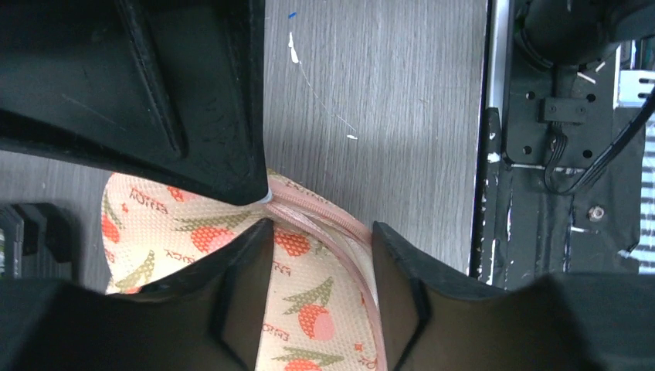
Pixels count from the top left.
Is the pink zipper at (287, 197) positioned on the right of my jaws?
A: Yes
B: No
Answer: B
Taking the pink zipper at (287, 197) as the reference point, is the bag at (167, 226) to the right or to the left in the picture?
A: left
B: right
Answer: A
